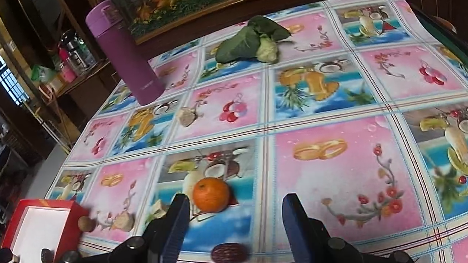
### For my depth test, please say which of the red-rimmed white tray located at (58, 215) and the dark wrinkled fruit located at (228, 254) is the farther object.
red-rimmed white tray

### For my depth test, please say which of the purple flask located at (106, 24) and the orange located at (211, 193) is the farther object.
purple flask

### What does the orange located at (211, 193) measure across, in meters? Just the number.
0.033

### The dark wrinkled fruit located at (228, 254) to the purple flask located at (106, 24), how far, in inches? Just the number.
15.5

